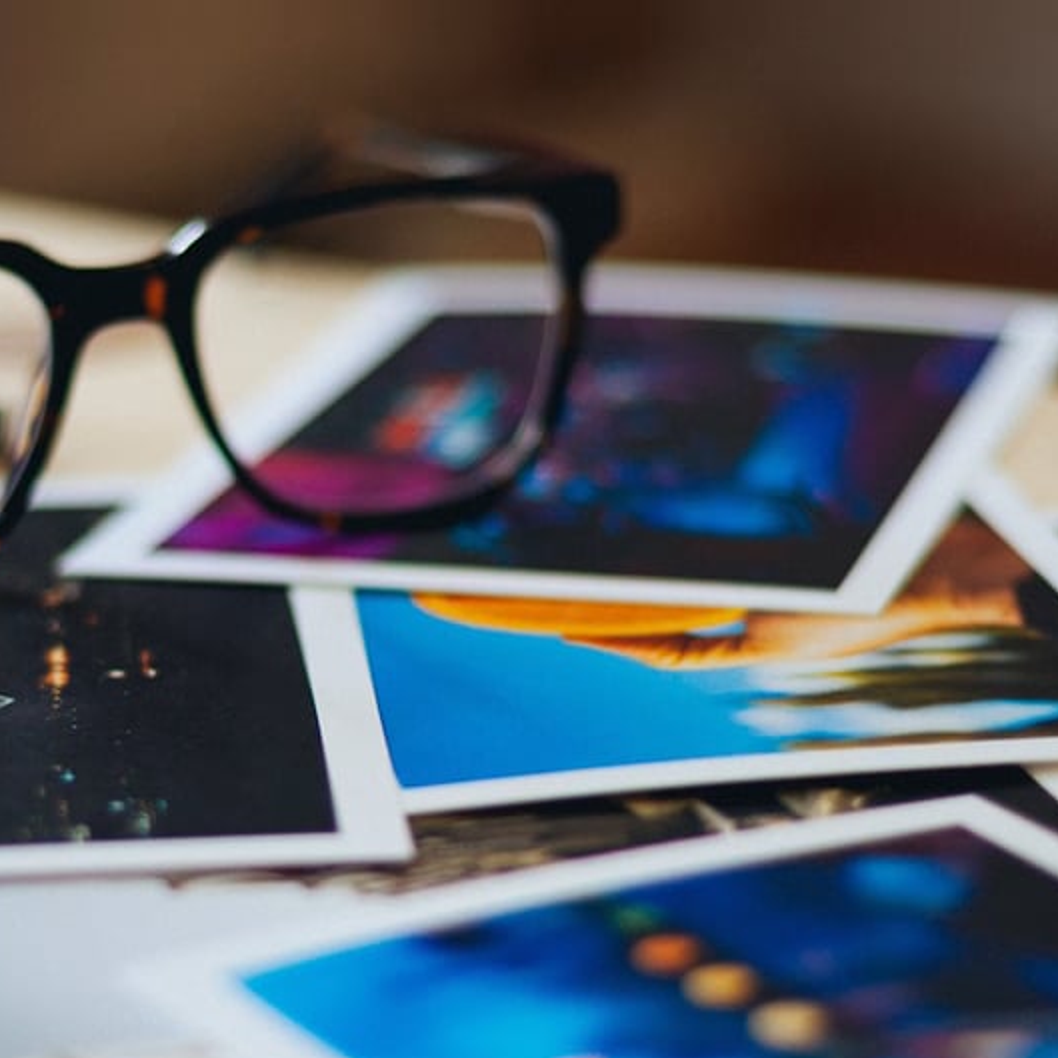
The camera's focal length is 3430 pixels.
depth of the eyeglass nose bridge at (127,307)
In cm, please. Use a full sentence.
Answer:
The z-distance from the camera to the eyeglass nose bridge at (127,307) is 40.4 centimetres.
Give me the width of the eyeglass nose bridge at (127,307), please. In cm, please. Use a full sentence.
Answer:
The eyeglass nose bridge at (127,307) is roughly 2.0 centimetres across.
